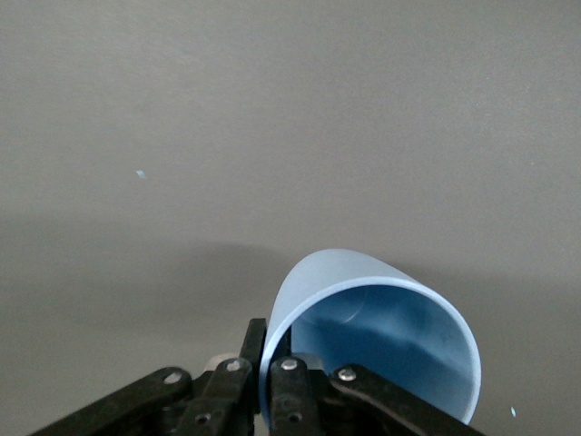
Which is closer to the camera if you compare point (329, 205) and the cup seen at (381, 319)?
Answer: I'd say the cup seen at (381, 319).
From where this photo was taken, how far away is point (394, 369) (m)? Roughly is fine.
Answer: The camera is 0.17 meters from point (394, 369).
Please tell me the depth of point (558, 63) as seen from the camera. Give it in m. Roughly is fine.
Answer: Roughly 0.29 meters.
